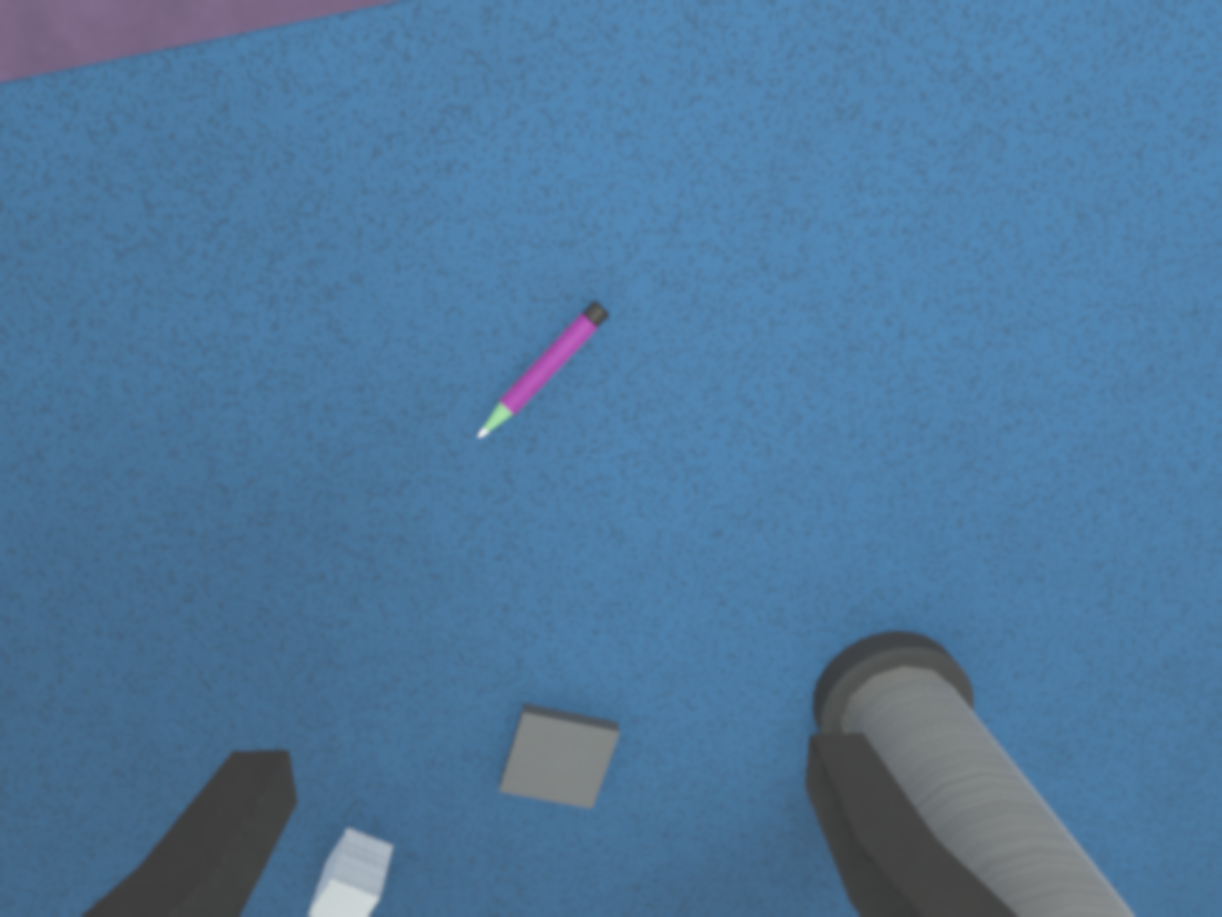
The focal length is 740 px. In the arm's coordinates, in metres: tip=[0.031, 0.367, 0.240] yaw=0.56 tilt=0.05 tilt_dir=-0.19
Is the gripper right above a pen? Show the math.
Pen: pixel (548, 363)
Where the gripper would land: (556, 373)
Gap right in the image ≈ -0.004 m
Gap up in the image ≈ 0.007 m
Image right, in the arm's axes = (cos(yaw), sin(yaw)) = (cos(0.56), sin(0.56)) = (0.847, 0.531)
Image up, in the arm's axes = (-sin(yaw), cos(yaw)) = (-0.531, 0.847)
Move = gap right · image right + gap up · image up = -0.004 · (0.847, 0.531) + 0.007 · (-0.531, 0.847) = (-0.007, 0.004) m
New position = tip + move = (0.031, 0.367) + (-0.007, 0.004) = (0.024, 0.371) m
Length of the move = √((-0.007)² + 0.004²) = 0.008 m
Lined up (within 0.02 m)? 0.008 < 0.02, so yes
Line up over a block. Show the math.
Block: pixel (352, 877)
Where the gripper would land: (556, 373)
Gap right in the image ≈ -0.124 m
Gap up in the image ≈ -0.283 m
Image right, in the arm's axes = (cos(yaw), sin(yaw)) = (cos(0.56), sin(0.56)) = (0.847, 0.531)
Image up, in the arm's axes = (-sin(yaw), cos(yaw)) = (-0.531, 0.847)
Move = gap right · image right + gap up · image up = -0.124 · (0.847, 0.531) + (-0.283) · (-0.531, 0.847) = (0.045, -0.306) m
New position = tip + move = (0.031, 0.367) + (0.045, -0.306) = (0.076, 0.061) m
Length of the move = √(0.045² + (-0.306)²) = 0.309 m
Lined up before the move (within 0.02 m)? 0.309 ≥ 0.02, so no
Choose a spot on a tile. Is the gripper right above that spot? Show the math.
Tile: pixel (558, 755)
Where the gripper would land: (556, 373)
Gap right in the image ≈ -0.006 m
Gap up in the image ≈ -0.224 m
Image right, in the arm's axes = (cos(yaw), sin(yaw)) = (cos(0.56), sin(0.56)) = (0.847, 0.531)
Image up, in the arm's axes = (-sin(yaw), cos(yaw)) = (-0.531, 0.847)
Move = gap right · image right + gap up · image up = -0.006 · (0.847, 0.531) + (-0.224) · (-0.531, 0.847) = (0.114, -0.193) m
New position = tip + move = (0.031, 0.367) + (0.114, -0.193) = (0.145, 0.174) m
Length of the move = √(0.114² + (-0.193)²) = 0.224 m
Lined up (within 0.02 m)? 0.224 ≥ 0.02, so no
